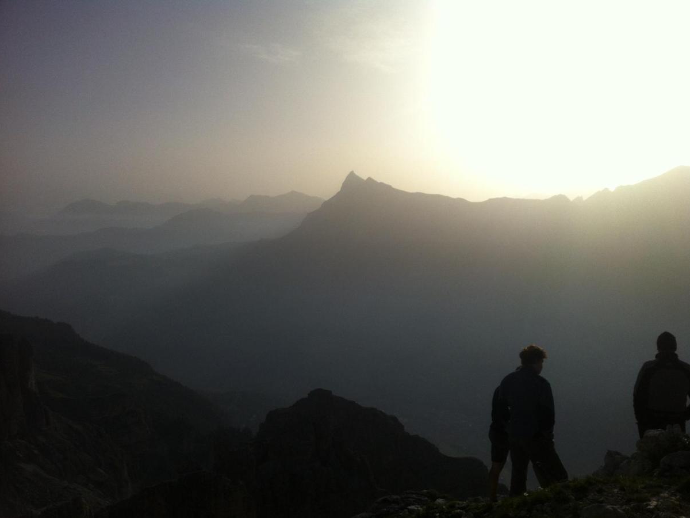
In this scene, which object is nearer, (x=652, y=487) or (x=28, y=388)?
(x=652, y=487)

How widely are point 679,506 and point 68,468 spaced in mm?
71190

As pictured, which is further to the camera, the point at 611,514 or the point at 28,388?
the point at 28,388

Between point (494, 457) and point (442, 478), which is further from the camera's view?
point (442, 478)

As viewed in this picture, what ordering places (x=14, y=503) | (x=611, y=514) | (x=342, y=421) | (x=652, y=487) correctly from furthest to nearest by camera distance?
(x=342, y=421) → (x=14, y=503) → (x=652, y=487) → (x=611, y=514)

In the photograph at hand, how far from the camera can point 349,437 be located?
7206cm

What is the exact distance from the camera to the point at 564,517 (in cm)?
929

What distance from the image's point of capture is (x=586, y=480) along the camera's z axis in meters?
10.6

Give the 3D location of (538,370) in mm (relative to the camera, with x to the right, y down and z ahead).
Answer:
(4272, 2468, 10896)

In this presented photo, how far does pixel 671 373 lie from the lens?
12.1 meters

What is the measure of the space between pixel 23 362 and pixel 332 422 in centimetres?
4356

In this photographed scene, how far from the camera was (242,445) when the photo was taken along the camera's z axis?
60.2 m

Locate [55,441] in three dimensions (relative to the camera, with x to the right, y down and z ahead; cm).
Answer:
(-3862, 2428, 6590)

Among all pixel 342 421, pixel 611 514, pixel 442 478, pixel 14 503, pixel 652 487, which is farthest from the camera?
pixel 342 421

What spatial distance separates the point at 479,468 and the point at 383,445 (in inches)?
563

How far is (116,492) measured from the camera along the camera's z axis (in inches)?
2621

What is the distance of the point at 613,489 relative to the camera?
33.5 ft

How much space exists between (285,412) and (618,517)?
66.5 meters

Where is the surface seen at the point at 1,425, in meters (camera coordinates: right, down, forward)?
(-41.41, 20.00, 59.56)

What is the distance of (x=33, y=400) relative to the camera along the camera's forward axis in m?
65.7

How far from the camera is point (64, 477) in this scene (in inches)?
2380

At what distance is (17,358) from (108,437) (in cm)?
1885

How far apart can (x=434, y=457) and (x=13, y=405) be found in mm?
55064
